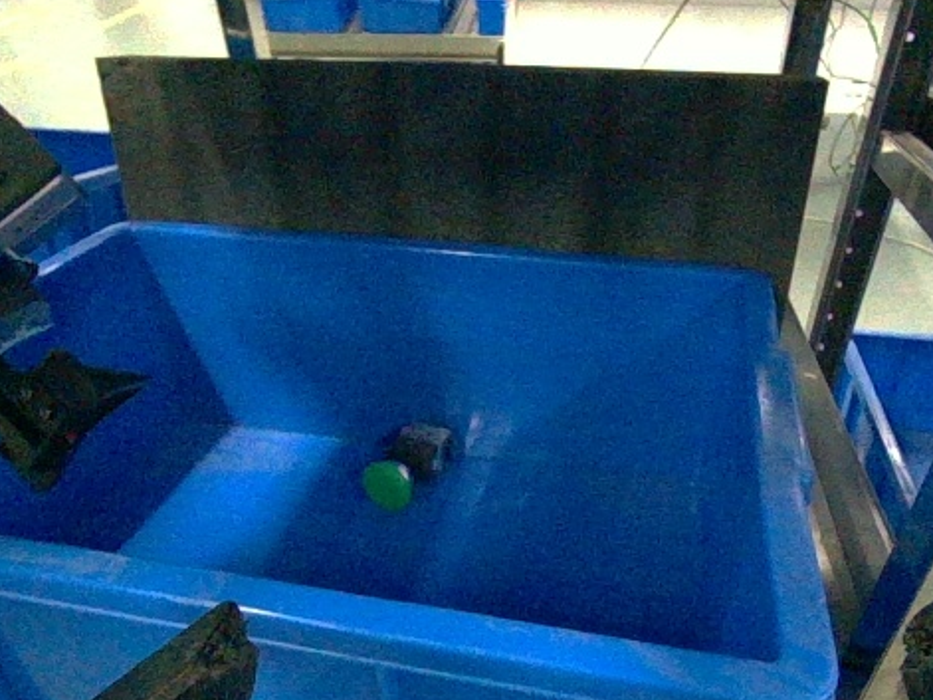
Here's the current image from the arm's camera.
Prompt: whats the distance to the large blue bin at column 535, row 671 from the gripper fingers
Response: roughly 14.6 centimeters

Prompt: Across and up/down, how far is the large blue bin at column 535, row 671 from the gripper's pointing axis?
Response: 0.1 centimeters to the left; 10.9 centimeters down

